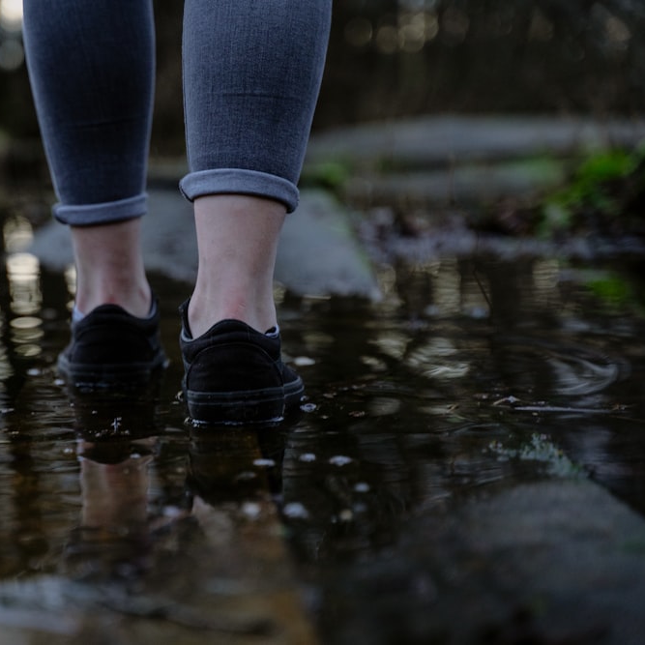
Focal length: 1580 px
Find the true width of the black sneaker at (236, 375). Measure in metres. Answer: about 0.10 m
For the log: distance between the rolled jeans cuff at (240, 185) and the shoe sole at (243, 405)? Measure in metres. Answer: about 0.17 m
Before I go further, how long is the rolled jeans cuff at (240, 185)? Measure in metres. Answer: about 0.09 m
